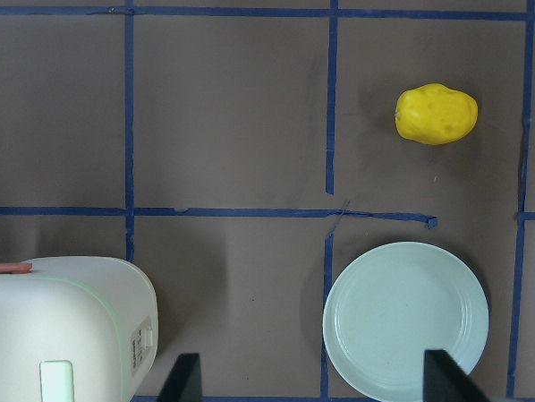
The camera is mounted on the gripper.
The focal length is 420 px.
the pale green button at (57, 389) distance to camera: 13.1 inches
vertical end effector jog to the pale green button at (57, 389) in wrist frame: 3.9 inches down
the pale green button at (57, 389) side-to-side offset relative to the gripper: 7.5 inches to the left
